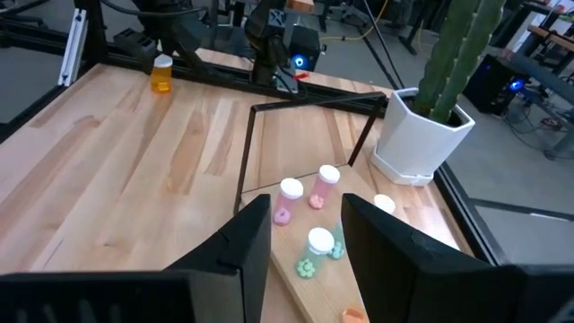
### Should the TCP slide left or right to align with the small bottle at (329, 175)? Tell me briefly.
My answer: right.

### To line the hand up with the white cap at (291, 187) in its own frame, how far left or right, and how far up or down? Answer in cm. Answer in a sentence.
The in-plane displacement from the gripper axis to the white cap at (291, 187) amounts to 0.2 cm to the left and 8.8 cm down.

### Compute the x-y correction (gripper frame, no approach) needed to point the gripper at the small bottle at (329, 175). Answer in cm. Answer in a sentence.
It's 4.4 cm to the right and 8.7 cm down.

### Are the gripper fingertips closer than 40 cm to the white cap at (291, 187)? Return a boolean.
true

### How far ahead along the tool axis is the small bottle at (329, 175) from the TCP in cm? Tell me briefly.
23.0 cm ahead.

